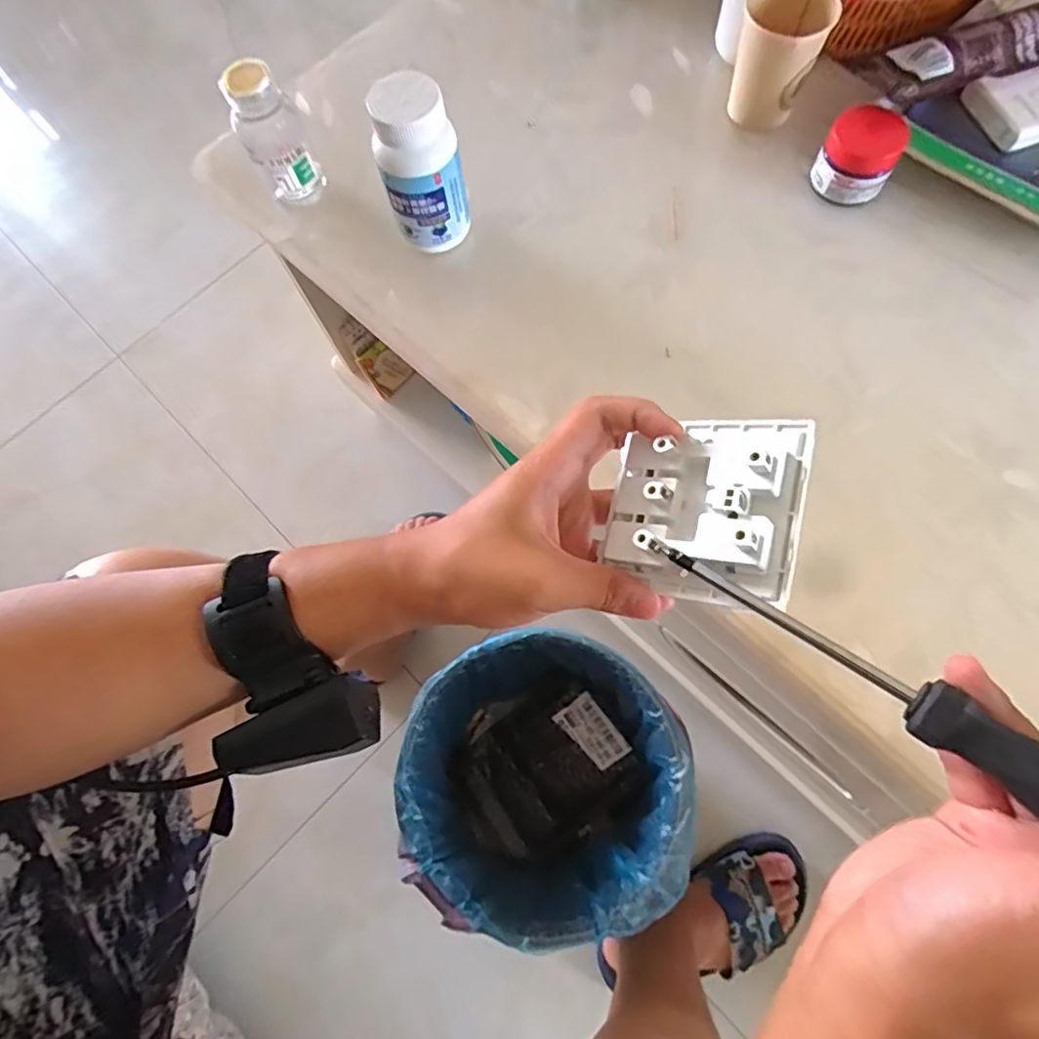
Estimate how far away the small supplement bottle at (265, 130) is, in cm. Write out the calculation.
Edge pixels: (231, 64), (314, 196)
Physical span: about 12.3 cm
Span in pixels = sqrt((314 - 231)^2 + (196 - 64)^2) = 156 px
Focal length: about 590 px
Depth = focal length * physical span / span in pixels = 590 * 12.3 / 156 = 46.5 cm
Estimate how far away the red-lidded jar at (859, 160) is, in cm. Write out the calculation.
Edge pixels: (883, 106), (834, 204)
Physical span: about 8.5 cm
Span in pixels = sqrt((883 - 834)^2 + (204 - 106)^2) = 110 px
Depth = focal length * physical span / span in pixels = 590 * 8.5 / 110 = 45.6 cm
